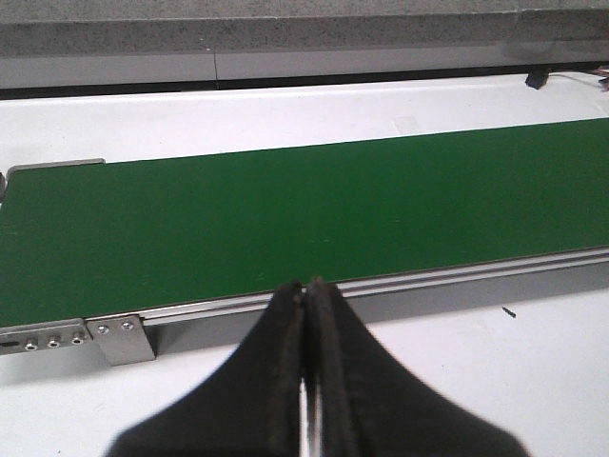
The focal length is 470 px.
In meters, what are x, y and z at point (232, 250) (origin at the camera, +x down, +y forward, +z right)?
(0.033, 0.350, -0.054)

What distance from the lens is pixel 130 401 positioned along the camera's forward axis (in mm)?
339

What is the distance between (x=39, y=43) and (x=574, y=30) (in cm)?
63.8

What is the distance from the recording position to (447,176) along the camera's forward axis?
410 mm

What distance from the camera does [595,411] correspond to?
0.350 m

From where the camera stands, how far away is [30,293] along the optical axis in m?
0.319

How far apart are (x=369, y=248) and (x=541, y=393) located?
0.171 meters

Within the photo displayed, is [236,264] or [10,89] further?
[10,89]

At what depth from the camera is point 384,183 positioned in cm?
40.2

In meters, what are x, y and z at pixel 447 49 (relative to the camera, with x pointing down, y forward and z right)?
(-0.204, 0.605, 0.184)

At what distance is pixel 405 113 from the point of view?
58.0 cm

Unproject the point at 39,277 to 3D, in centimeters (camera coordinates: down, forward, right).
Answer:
(4.9, 32.7, -18.5)

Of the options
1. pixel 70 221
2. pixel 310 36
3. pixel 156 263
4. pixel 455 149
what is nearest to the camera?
pixel 156 263

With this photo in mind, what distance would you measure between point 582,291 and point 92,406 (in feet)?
1.354

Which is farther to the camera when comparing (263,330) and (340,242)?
(340,242)

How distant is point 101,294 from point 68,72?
350mm

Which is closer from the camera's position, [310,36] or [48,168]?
[48,168]

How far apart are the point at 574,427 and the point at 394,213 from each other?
0.662 feet

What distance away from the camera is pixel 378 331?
0.387 metres

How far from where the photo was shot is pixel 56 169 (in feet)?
1.298

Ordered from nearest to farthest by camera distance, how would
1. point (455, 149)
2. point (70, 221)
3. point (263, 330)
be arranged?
point (263, 330) → point (70, 221) → point (455, 149)

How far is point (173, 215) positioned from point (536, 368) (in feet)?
1.018

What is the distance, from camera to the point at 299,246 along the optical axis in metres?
0.356
